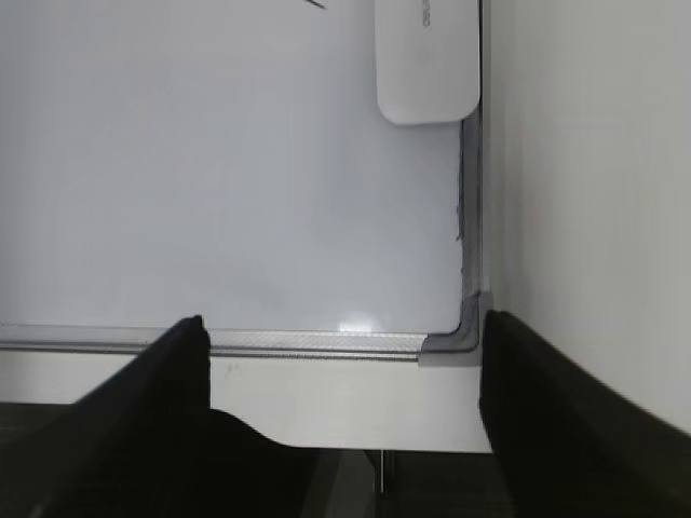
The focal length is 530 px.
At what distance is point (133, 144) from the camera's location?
36.5cm

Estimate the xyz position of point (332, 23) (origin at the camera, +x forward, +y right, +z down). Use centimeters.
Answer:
(35.0, -1.0, -14.2)

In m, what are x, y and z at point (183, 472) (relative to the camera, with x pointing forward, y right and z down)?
(0.104, -0.032, 0.046)

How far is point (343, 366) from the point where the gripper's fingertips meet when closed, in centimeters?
23.5

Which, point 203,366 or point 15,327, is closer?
point 203,366

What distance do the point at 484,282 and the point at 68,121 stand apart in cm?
30.3

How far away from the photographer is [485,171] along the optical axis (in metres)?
0.341

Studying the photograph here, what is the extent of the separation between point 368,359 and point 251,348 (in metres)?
0.079

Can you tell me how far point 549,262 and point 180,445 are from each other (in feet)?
0.935

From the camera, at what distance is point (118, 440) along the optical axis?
76mm

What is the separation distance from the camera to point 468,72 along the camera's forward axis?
33.3 cm

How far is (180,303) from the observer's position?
0.357 meters

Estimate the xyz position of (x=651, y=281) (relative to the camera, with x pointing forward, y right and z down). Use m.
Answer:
(0.331, 0.188, 0.026)

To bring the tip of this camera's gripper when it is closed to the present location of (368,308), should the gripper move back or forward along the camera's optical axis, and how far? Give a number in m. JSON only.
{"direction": "forward", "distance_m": 0.220}

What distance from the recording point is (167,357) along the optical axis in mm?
97

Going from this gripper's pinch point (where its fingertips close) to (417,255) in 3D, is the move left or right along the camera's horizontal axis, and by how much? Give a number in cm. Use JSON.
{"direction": "right", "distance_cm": 4.6}

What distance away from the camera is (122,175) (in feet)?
1.198

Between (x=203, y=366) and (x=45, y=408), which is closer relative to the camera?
(x=203, y=366)

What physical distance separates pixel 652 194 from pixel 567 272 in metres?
0.070

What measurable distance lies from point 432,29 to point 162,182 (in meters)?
0.205

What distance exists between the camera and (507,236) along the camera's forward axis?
1.116ft

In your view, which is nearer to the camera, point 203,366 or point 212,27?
point 203,366

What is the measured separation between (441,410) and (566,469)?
0.275 metres

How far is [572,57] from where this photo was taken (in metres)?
0.339

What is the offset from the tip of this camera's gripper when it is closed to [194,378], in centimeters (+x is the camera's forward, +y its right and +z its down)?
(-1.2, -3.0, 0.3)
